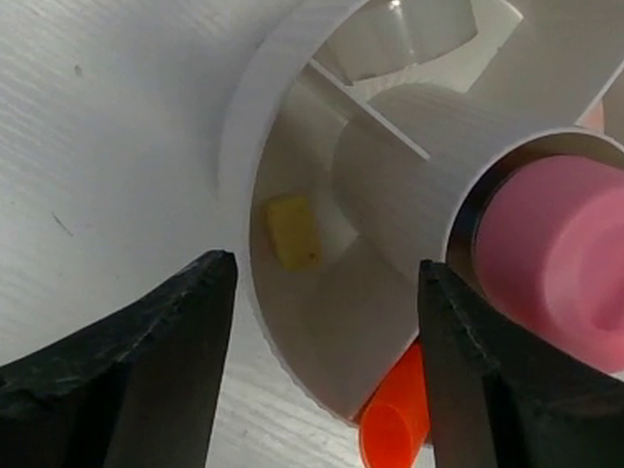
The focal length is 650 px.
<question>Checking: how far is point (35, 356) from my camera right now, in centimetres?</question>
<answer>9.2 cm.</answer>
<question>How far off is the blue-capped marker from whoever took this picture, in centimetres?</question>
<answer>Not in frame.</answer>
<question>What's the distance to the orange cap from the camera position, in centimetres?</question>
<answer>17.3 cm.</answer>
<question>I want to know how far point (191, 179) is from the camera. Use centimetres.</question>
<answer>25.2 cm.</answer>
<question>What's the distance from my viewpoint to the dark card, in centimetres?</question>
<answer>No dark card in view.</answer>
